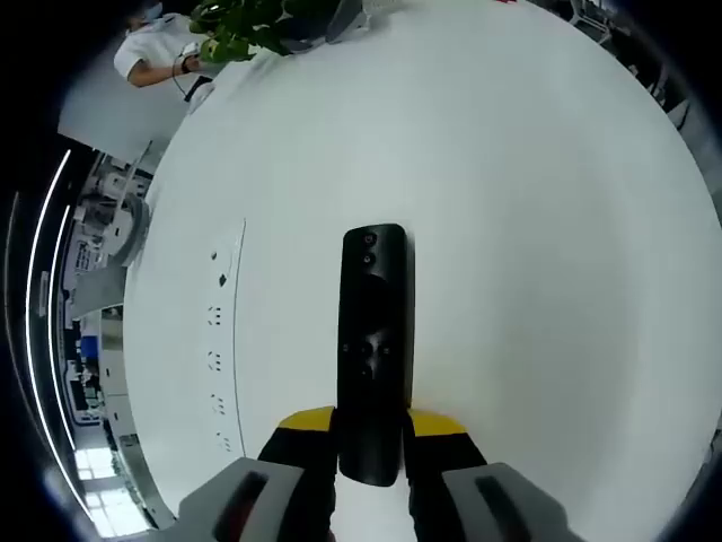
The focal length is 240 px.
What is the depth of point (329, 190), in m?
0.17
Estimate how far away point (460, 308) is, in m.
0.13
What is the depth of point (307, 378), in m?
0.15
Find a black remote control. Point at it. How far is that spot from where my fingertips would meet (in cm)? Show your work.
Where the fingertips would meet: pixel (369, 382), depth: about 12.4 cm
Black remote control: pixel (375, 279), depth: about 12.1 cm
Ahead = object depth - fingertip depth = 12.1 - 12.4 = -0.3 cm
Right of the fingertips: about 0.3 cm
Down from the fingertips: about -5.6 cm
Distance = sqrt(ahead^2 + right^2 + down^2) = sqrt((-0.3)^2 + 0.3^2 + (-5.6)^2) = 5.6 cm
